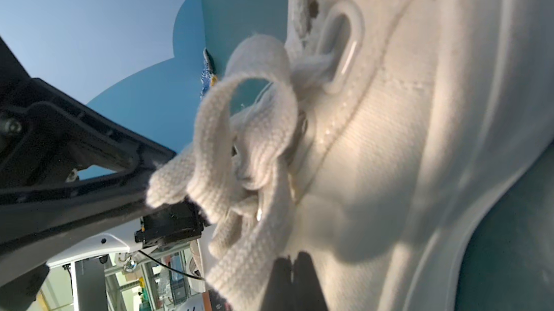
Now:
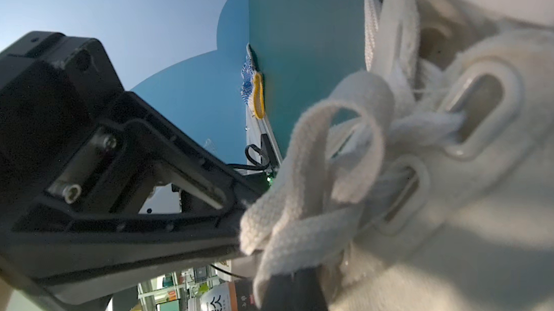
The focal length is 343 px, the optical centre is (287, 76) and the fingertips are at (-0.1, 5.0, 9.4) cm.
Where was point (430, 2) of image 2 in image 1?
out of view
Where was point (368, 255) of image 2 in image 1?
[278, 200]
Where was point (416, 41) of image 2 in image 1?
[304, 1]
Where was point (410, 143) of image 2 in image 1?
[297, 87]
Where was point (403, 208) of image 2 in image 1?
[299, 149]
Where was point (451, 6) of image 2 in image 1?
out of view
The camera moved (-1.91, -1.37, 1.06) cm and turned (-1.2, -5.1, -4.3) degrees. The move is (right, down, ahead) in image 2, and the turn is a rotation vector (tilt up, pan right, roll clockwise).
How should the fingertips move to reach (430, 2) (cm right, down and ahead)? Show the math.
Match in image 1: out of view, so can't triangulate
Depth ≈ 8.8 cm
Right of the camera = (x − centre x) × depth ÷ focal length = (430 − 287) × 8.8 ÷ 343 = 3.7 cm
Down from the camera = (y − centre y) × depth ÷ focal length = (2 − 76) × 8.8 ÷ 343 = -1.9 cm
Offset = (right, down, depth) − fingertips = (3.7, -1.9, 8.8) − (-0.1, 5.0, 9.4) = (3.8, -6.9, -0.6) cm
Would closing now pinch that exact spot? no
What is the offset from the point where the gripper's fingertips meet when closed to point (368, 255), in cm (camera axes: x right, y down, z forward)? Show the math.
Match in image 1: (278, 200)
Lens distortion: small
Corrected for the turn = (278, 200) rotated by (1.2, 5.1, 4.3) degrees = (300, 192)
Parallax in x = 300 − 368 = -68 px
Pixels from centre = 300 − 287 = 13 px
Depth = (focal length × move right − pixels from centre × move ahead) ÷ parallax = (343 × (-1.91) − 13 × 1.06) ÷ (-68) = (-655.13 − 13.78) ÷ (-68) = -668.91 ÷ (-68) = 9.8 cm
Right of the camera ≈ 2.3 cm
Down from the camera ≈ 4.8 cm
Offset = (right, down, depth) − fingertips = (2.3, 4.8, 9.8) − (-0.1, 5.0, 9.4) = (2.4, -0.2, 0.4) cm
Would closing now pinch that exact spot? maybe
